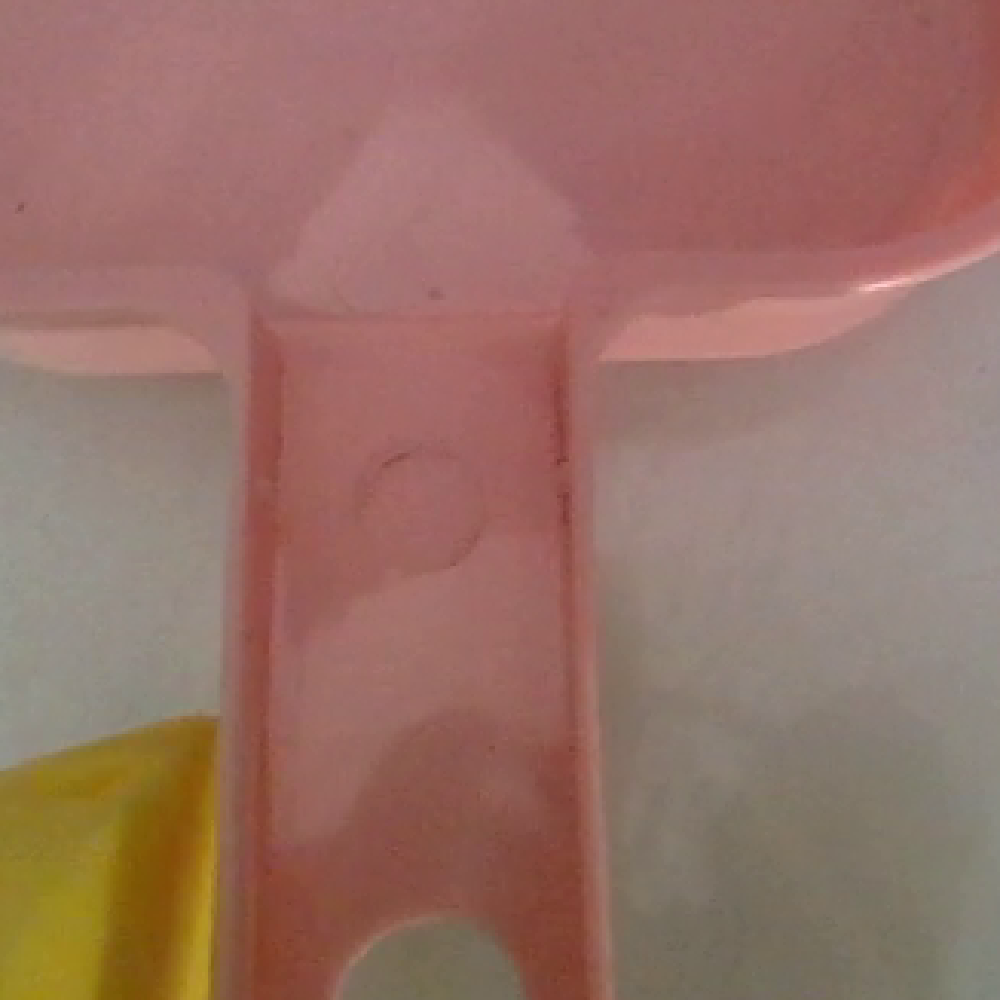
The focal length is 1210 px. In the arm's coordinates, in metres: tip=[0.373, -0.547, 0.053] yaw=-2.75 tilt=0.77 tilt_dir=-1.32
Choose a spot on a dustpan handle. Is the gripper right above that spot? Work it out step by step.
Dustpan handle: pixel (411, 665)
Going straight down, the gripper lands at: (640, 764)
Offset right in the picture: about -0.020 m
Offset up in the picture: about 0.008 m
Picture right, in the arm's axes = (cos(yaw), sin(yaw)) = (cos(-2.75), sin(-2.75)) = (-0.924, -0.382)
Picture up, in the arm's axes = (-sin(yaw), cos(yaw)) = (0.382, -0.924)
Move = offset right * picture right + offset up * picture up = -0.020 * (-0.924, -0.382) + 0.008 * (0.382, -0.924) = (0.022, 0.000) m
New position = tip + move = (0.373, -0.547) + (0.022, 0.000) = (0.395, -0.547) m
Distance to move = sqrt(0.022^2 + 0.000^2) = 0.022 m
Lined up (within 0.02 m)? 0.022 >= 0.02, so no
